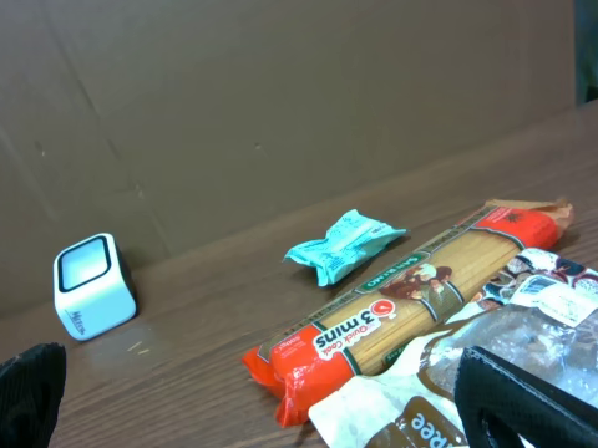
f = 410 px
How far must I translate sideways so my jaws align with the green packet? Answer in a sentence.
That's 112 millimetres to the right.
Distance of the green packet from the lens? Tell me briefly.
Roughly 457 millimetres from the viewpoint.
